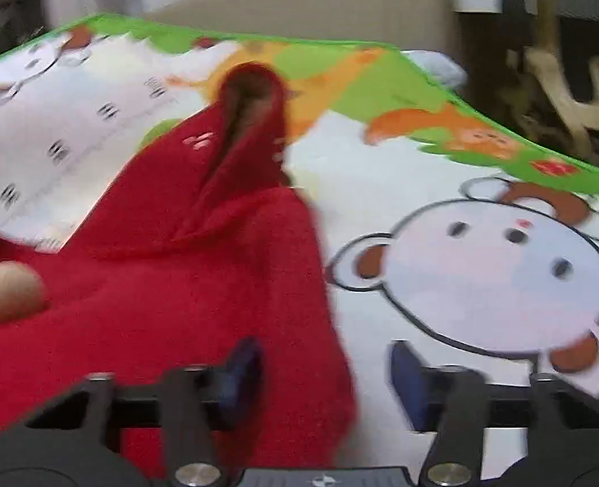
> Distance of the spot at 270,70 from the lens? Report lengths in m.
Somewhere near 0.333m.
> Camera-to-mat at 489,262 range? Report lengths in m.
I'd say 0.275m.
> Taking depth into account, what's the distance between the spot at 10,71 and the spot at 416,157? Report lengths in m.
Somewhere around 0.658m.
